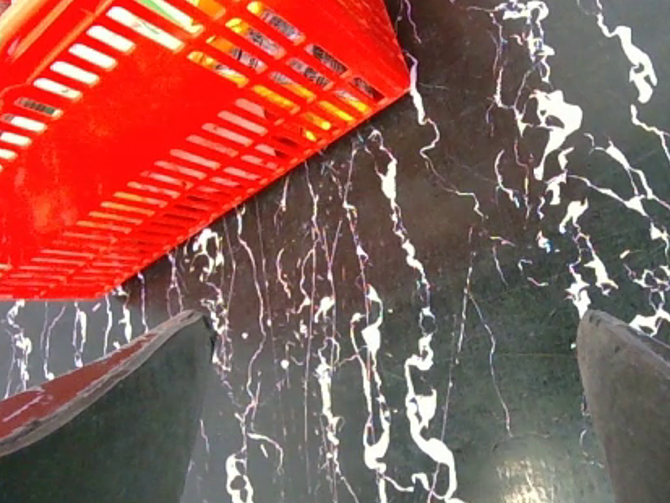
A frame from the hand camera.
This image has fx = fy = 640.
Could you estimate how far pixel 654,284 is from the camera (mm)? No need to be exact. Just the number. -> 324
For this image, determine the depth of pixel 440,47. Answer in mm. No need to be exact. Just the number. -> 442
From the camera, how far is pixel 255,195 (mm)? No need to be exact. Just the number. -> 532
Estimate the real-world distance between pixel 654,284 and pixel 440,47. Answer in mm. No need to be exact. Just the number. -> 222
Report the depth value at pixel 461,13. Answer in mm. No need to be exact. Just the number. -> 437
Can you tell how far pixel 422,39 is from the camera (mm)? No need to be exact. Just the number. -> 454
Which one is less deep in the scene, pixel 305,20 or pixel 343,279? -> pixel 305,20
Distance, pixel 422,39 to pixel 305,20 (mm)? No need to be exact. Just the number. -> 137
